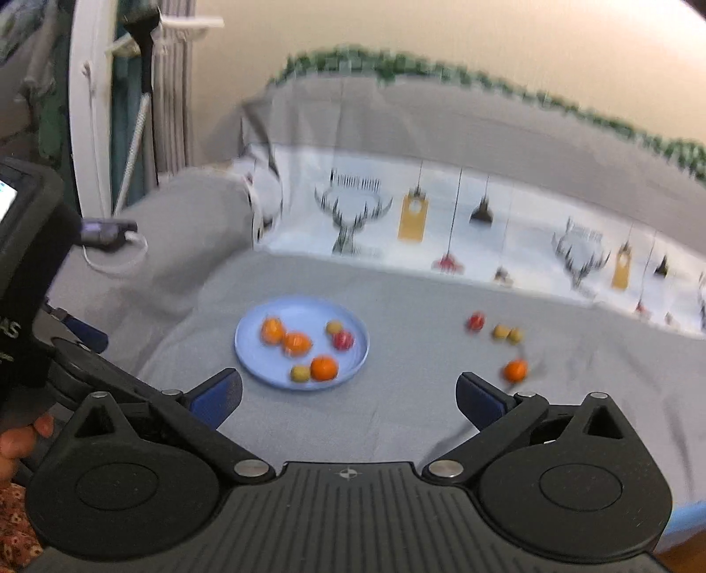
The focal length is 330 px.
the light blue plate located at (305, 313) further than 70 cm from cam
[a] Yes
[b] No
[b]
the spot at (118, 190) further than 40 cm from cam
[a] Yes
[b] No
[a]
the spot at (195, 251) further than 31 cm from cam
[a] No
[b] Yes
[b]
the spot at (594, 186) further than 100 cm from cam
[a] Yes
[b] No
[b]
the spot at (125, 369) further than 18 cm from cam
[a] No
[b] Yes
[b]
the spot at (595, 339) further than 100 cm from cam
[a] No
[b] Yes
[a]
